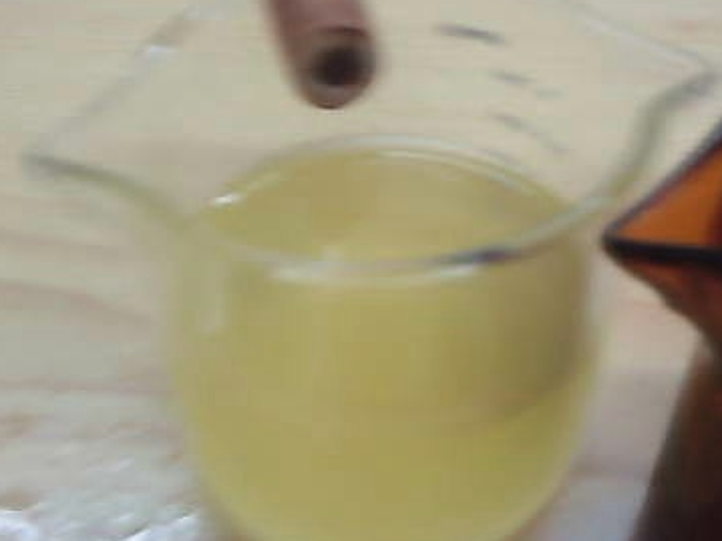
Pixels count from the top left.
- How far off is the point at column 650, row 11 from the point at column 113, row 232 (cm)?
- 14.1 centimeters or so.
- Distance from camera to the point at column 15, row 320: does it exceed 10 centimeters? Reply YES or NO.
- YES
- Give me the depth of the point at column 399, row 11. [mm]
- Close to 226 millimeters.
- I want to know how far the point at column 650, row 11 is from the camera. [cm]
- 22.4 centimeters, roughly.
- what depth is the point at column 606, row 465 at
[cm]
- It's about 13.2 centimeters away.
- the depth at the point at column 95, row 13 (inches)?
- Close to 9.0 inches.
